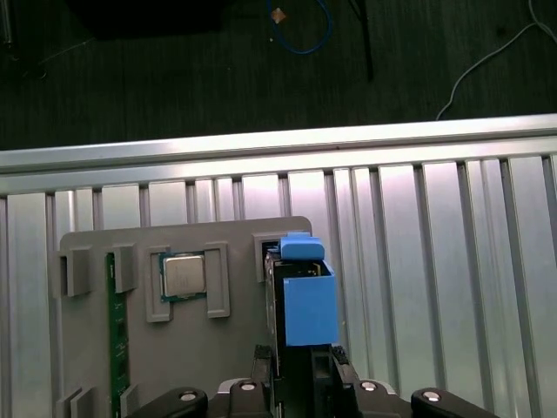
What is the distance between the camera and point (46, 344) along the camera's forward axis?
0.902ft

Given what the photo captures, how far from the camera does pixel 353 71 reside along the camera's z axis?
1169 millimetres

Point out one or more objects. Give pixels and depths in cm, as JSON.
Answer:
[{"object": "memory stick", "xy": [116, 340], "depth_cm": 25.3}, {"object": "blue carrier", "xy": [306, 305], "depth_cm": 13.1}, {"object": "processor chip", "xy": [184, 275], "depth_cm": 26.9}]

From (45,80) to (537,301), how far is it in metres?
1.393

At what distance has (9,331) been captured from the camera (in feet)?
0.903

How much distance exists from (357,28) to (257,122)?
0.486 metres

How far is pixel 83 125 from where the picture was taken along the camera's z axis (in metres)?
1.115

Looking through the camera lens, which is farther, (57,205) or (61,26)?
(61,26)

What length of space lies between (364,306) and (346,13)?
1.193 meters

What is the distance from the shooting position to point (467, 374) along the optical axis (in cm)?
28.8

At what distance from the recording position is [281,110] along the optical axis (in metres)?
1.143

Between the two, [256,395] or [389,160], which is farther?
[389,160]

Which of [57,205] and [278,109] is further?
[278,109]

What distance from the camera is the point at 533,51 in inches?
47.99

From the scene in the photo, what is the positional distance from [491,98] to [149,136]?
3.870ft

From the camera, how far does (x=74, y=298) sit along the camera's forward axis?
27.3cm

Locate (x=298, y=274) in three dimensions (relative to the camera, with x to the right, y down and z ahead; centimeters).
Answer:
(0.8, 2.4, 13.5)

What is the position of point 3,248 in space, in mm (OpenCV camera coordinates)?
(-228, 30, 282)
